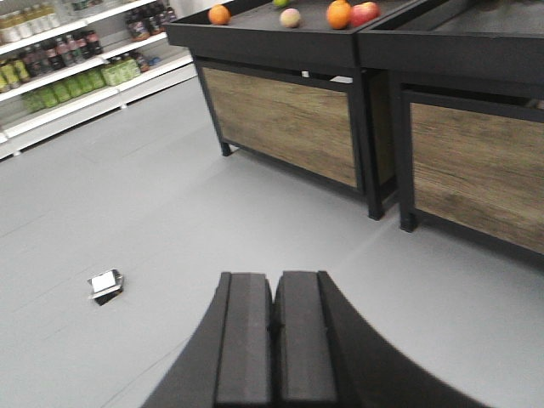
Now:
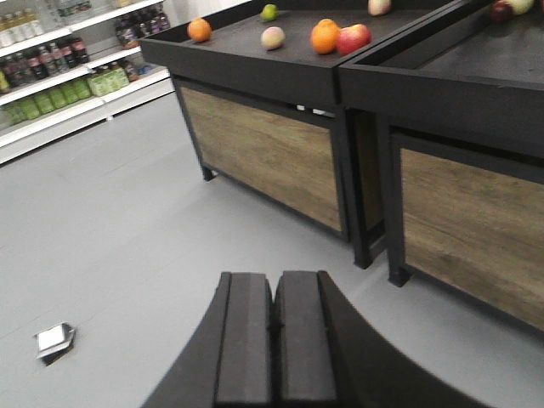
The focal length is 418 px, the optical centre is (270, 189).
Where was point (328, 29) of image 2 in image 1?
[342, 7]
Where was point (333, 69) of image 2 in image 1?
[353, 34]
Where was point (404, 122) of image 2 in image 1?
[414, 79]
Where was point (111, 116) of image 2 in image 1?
[125, 105]
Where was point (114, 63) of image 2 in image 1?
[126, 54]
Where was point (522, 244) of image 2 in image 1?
[514, 175]
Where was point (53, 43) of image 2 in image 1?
[69, 35]
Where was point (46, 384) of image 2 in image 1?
[101, 324]
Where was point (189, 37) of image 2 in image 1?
[210, 22]
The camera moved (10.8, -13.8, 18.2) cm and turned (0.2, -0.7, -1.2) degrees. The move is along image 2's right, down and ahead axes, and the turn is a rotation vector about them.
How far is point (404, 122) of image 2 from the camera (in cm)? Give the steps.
Same point in image 1: (414, 79)
Lens distortion: small
Corrected for the turn = (414, 79) rotated by (-0.2, 0.7, 1.2) degrees = (422, 83)
Disparity in y = 83 − 122 = -39 px
Pixels from centre = 83 − 189 = -106 px
Depth = (focal length × move down − pixels from centre × move ahead) ÷ disparity = (418 × (-13.8) − (-106) × 18.2) ÷ (-39) = (-5768.4 − (-1929.2)) ÷ (-39) = -3839.2 ÷ (-39) = 98.4 cm
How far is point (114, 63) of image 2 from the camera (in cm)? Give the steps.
Same point in image 1: (126, 54)
Lens distortion: small
Corrected for the turn = (126, 54) rotated by (-0.2, 0.7, 1.2) degrees = (135, 53)
Disparity in x = 135 − 114 = 21 px
Pixels from centre = 135 − 270 = -135 px
Depth = (focal length × move right − pixels from centre × move ahead) ÷ disparity = (418 × 10.8 − (-135) × 18.2) ÷ 21 = (4514.4 − (-2457)) ÷ 21 = 6971.4 ÷ 21 = 332.0 cm
